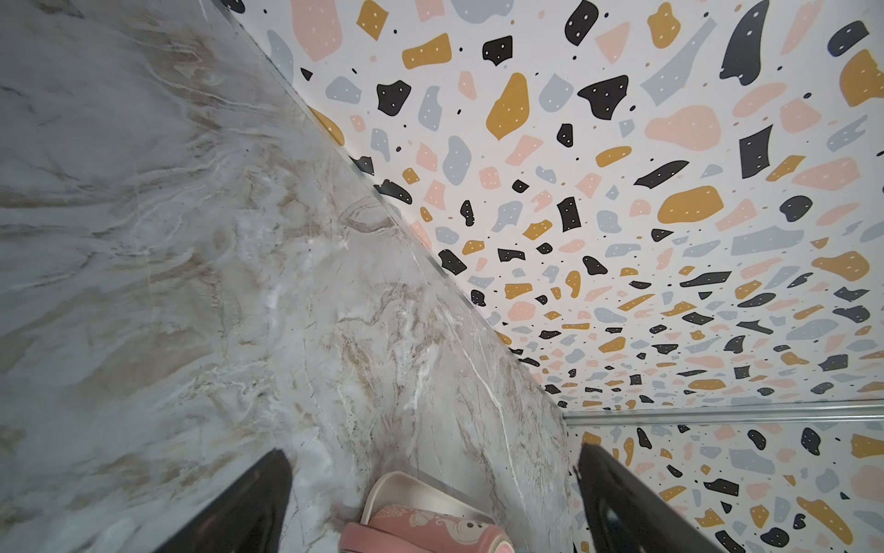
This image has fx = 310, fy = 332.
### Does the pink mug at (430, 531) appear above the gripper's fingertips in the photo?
No.

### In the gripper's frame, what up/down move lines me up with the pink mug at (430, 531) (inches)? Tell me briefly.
Go 7.6 in down.

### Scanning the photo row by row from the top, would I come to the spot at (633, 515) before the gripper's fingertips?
No.

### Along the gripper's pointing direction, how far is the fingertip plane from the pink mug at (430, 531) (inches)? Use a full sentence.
The forward distance from the fingertips along the tool axis to the pink mug at (430, 531) is 3.3 in.

